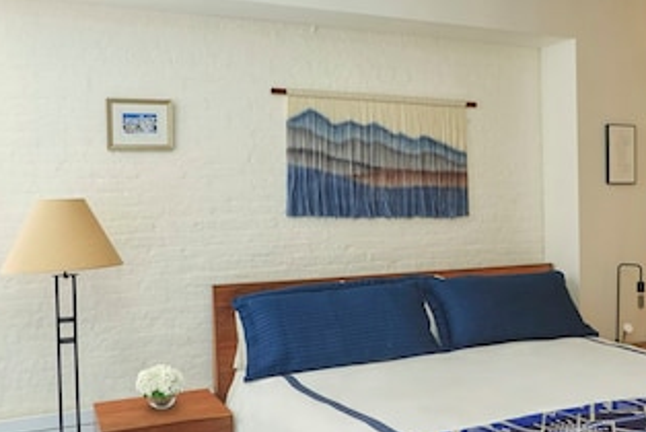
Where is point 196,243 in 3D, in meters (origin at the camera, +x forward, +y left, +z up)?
(3.66, 0.59, -0.14)

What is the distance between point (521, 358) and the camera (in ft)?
10.5

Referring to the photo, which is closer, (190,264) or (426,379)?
(426,379)

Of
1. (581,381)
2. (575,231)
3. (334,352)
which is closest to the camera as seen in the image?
(581,381)

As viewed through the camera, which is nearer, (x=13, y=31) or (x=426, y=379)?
(x=426, y=379)

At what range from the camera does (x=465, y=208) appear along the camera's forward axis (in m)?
4.20

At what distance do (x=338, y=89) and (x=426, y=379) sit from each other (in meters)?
1.70

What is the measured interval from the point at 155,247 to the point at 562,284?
6.85 ft

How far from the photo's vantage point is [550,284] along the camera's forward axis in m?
3.86

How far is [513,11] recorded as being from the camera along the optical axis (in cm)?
403

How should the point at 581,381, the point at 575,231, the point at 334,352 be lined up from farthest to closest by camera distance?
the point at 575,231 > the point at 334,352 > the point at 581,381

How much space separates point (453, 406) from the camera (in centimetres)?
247

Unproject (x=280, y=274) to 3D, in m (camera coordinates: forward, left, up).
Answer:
(3.81, 0.20, -0.30)

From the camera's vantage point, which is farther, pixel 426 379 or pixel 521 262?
pixel 521 262

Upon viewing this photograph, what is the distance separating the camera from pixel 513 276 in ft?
12.6

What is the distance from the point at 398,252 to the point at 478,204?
0.59 m

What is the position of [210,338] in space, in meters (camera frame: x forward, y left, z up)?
(3.66, 0.53, -0.60)

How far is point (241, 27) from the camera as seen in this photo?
149 inches

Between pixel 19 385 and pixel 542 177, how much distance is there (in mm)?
2998

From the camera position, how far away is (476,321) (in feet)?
11.7

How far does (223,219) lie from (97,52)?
0.91 m

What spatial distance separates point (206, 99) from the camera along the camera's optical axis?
3710 mm

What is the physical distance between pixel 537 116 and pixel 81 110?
2516 mm
